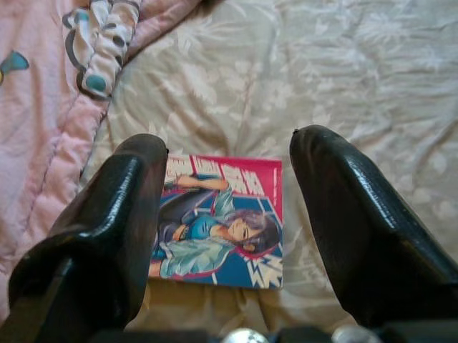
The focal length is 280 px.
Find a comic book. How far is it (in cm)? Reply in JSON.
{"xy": [220, 221], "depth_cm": 30.5}
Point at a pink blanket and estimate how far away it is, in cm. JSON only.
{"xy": [66, 49], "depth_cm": 42.1}
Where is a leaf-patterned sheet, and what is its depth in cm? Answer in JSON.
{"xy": [252, 71], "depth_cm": 45.4}
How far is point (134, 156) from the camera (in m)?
0.071
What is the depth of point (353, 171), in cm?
6.5
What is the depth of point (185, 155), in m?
0.355
